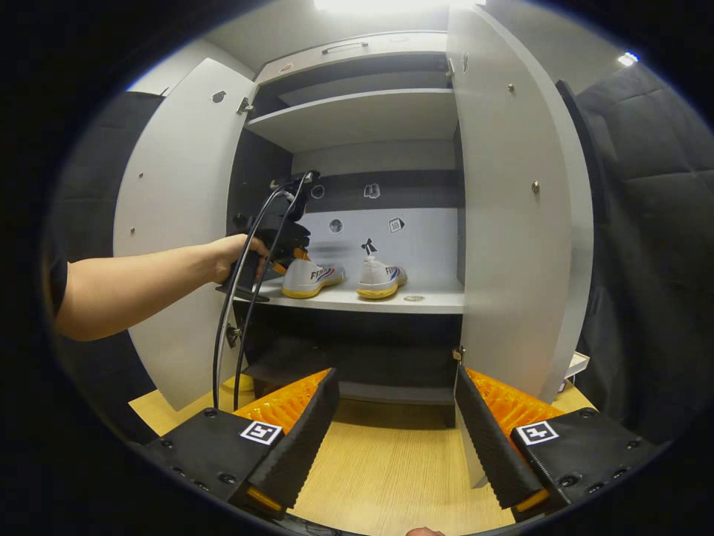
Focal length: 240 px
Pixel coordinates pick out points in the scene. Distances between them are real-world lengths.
<question>How far does pixel (239, 418) sit from pixel (584, 376)?</question>
<answer>123.3 cm</answer>
<question>How far away from the viewer does pixel (584, 376) sit?</question>
<answer>57.1 cm</answer>
<question>Guess how far pixel (239, 418) is from the lens.</question>
<answer>7.3 cm</answer>
<question>Where along the depth axis is pixel (295, 415), counting from the camera?</question>
<answer>9.0 cm</answer>
